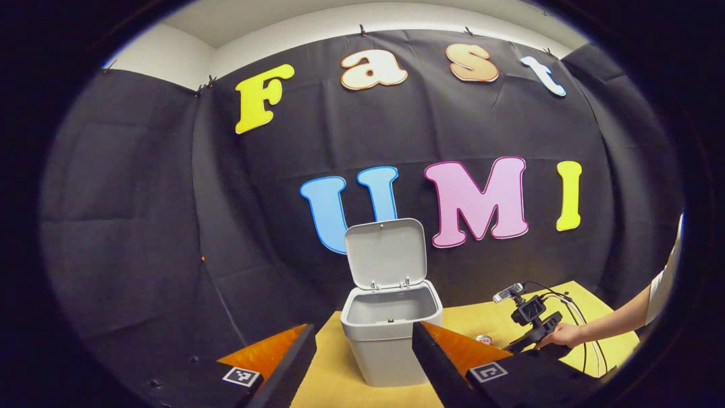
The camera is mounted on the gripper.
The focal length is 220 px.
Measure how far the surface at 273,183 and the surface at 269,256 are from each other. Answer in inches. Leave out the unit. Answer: 13.4
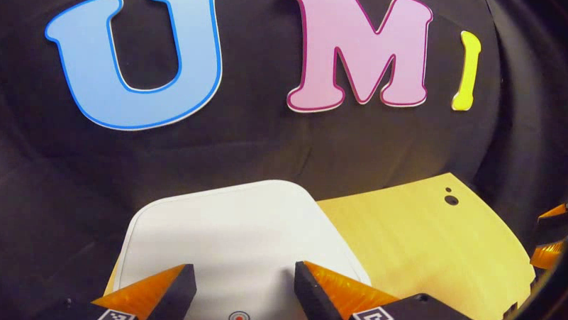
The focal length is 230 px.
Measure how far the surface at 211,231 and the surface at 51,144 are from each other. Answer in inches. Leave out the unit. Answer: 17.6
